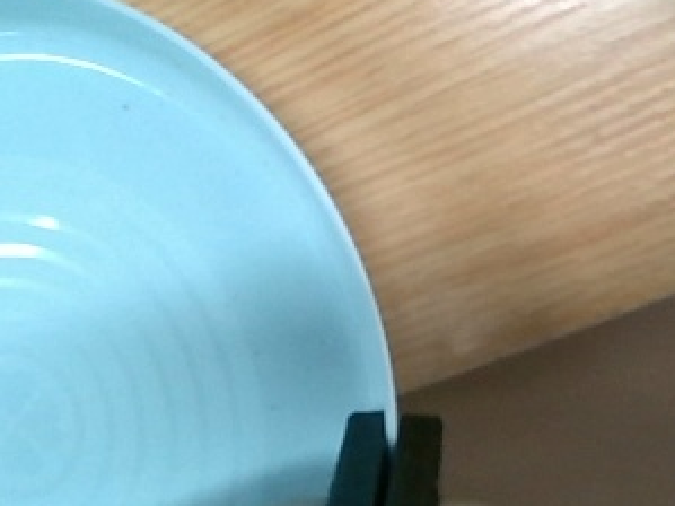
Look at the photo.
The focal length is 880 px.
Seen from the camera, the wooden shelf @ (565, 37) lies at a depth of 16 cm.
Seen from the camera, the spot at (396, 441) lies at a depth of 15 cm.
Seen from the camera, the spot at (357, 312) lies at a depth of 16 cm.
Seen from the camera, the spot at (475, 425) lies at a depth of 35 cm.
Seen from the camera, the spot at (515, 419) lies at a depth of 34 cm.
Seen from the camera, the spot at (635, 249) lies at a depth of 16 cm.
